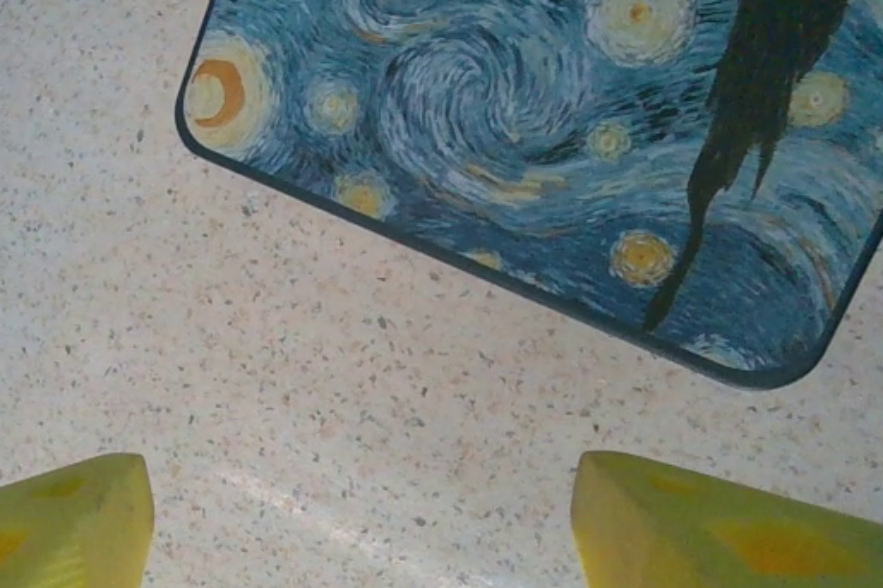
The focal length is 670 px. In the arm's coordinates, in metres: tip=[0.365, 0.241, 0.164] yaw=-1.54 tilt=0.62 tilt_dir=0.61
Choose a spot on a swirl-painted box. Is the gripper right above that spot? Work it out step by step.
Swirl-painted box: at (520, 110)
Where the gripper would land: (517, 355)
Offset right in the image: about 0.014 m
Offset up in the image: about 0.068 m
Image right, in the arm's axes = (cos(yaw), sin(yaw)) = (cos(-1.54), sin(-1.54)) = (0.031, -1.000)
Image up, in the arm's axes = (-sin(yaw), cos(yaw)) = (1.000, 0.031)
Move = offset right * image right + offset up * image up = 0.014 * (0.031, -1.000) + 0.068 * (1.000, 0.031) = (0.068, -0.012) m
Target = tip + move = (0.365, 0.241) + (0.068, -0.012) = (0.433, 0.229) m
Distance to move = sqrt(0.068^2 + (-0.012)^2) = 0.069 m
Lined up (within 0.02 m)? 0.069 >= 0.02, so no
